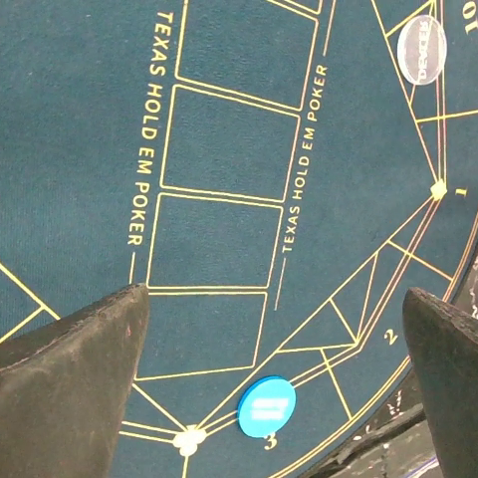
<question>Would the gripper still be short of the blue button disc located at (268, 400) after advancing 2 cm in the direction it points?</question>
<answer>yes</answer>
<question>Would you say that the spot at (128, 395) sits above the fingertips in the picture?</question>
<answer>No.</answer>
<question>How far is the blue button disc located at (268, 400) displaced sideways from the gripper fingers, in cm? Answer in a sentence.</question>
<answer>Centering the tool tip on the blue button disc located at (268, 400) calls for a sideways translation of 0.6 cm to the left.</answer>
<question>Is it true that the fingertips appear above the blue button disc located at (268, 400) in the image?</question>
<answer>Yes.</answer>
